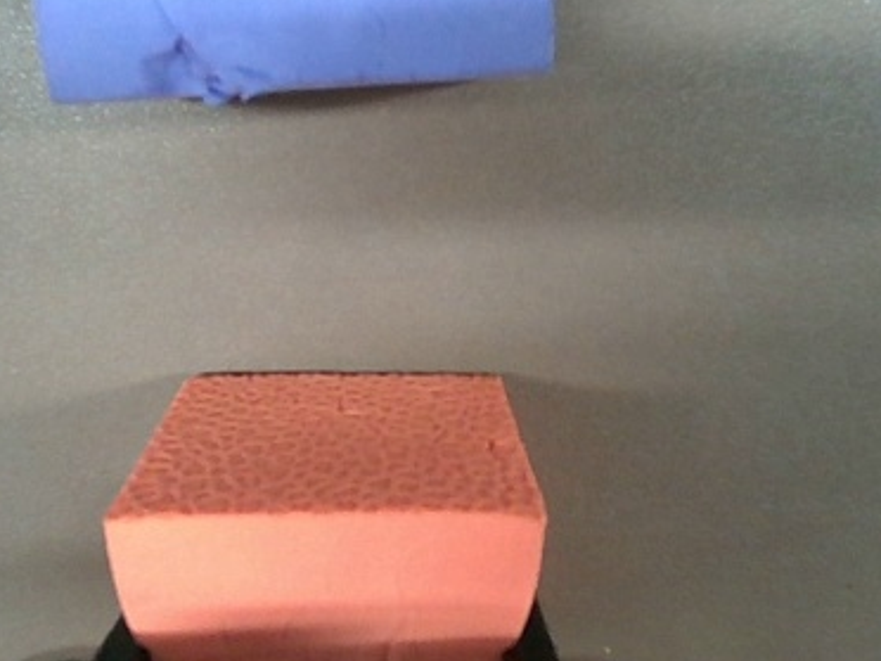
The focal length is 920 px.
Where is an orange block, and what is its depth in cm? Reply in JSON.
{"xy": [325, 536], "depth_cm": 12.0}
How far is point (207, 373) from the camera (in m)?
0.175
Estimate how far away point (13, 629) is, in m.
0.187
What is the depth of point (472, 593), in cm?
12.3
